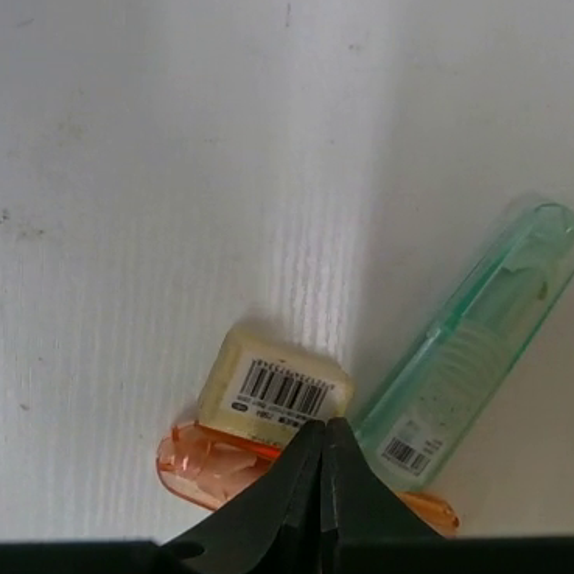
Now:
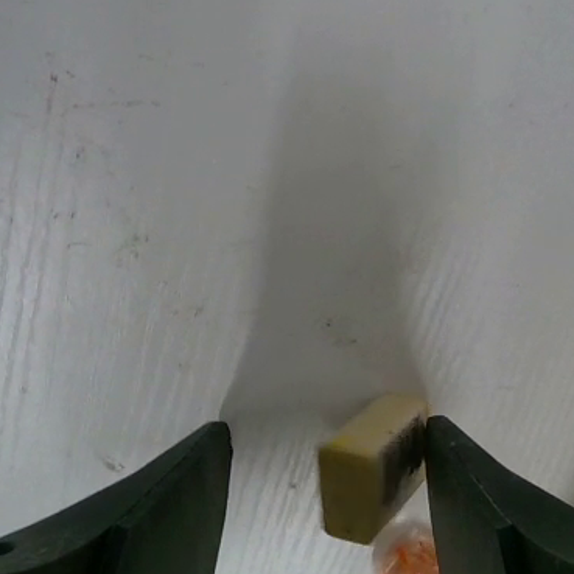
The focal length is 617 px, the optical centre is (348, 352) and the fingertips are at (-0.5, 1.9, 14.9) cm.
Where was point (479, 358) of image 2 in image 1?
[193, 226]
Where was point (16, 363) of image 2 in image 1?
out of view
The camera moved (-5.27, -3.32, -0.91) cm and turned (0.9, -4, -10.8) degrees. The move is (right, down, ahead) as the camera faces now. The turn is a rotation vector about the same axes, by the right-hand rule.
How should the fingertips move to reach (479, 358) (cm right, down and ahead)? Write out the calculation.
In image 1: (193, 226)
Lens distortion: small
Corrected for the turn = (193, 226) rotated by (-0.9, 4, 10.8) degrees = (263, 215)
Shift in x = 263 − 479 = -216 px
Pixels from centre = 263 − 348 = -85 px
Depth = (focal length × move right − pixels from centre × move ahead) ÷ shift = (617 × (-5.27) − (-85) × (-0.91)) ÷ (-216) = (-3251.59 − 77.35) ÷ (-216) = -3328.94 ÷ (-216) = 15.4 cm
Right of the camera = (x − centre x) × depth ÷ focal length = (479 − 348) × 15.4 ÷ 617 = 3.3 cm
Down from the camera = (y − centre y) × depth ÷ focal length = (358 − 352) × 15.4 ÷ 617 = 0.1 cm
Offset = (right, down, depth) − fingertips = (3.3, 0.1, 15.4) − (-0.5, 1.9, 14.9) = (3.8, -1.8, 0.5) cm
Would the fingertips close on that exact spot? no
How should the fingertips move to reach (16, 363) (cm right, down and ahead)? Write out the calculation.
In image 1: out of view, so can't triangulate
Depth ≈ 13.8 cm
Right of the camera = (x − centre x) × depth ÷ focal length = (16 − 348) × 13.8 ÷ 617 = -7.4 cm
Down from the camera = (y − centre y) × depth ÷ focal length = (363 − 352) × 13.8 ÷ 617 = 0.2 cm
Offset = (right, down, depth) − fingertips = (-7.4, 0.2, 13.8) − (-0.5, 1.9, 14.9) = (-6.9, -1.7, -1.1) cm
Would the fingertips close on that exact spot? no
